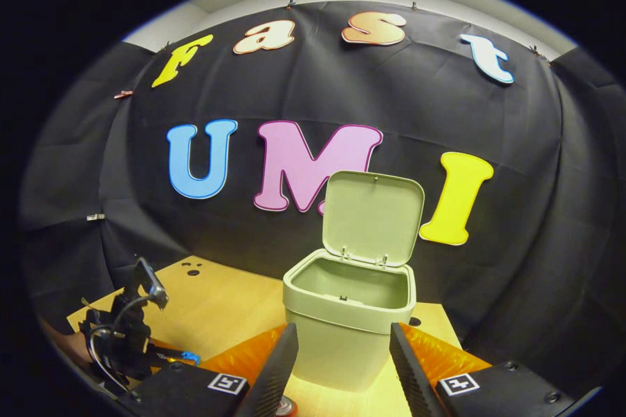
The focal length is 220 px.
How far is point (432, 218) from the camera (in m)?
0.572
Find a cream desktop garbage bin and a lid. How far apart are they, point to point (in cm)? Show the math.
Cream desktop garbage bin: pixel (348, 285), depth ≈ 49.0 cm
Lid: pixel (373, 206), depth ≈ 41.3 cm
Gap across the image ≈ 19.7 cm
Depth gap = 49.0 − 41.3 = 7.7 cm
Total distance = √(gap across the image² + depth gap²) = √(19.7² + 7.7²) = 21.2 cm
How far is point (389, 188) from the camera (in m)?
0.395
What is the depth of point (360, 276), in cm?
47.0
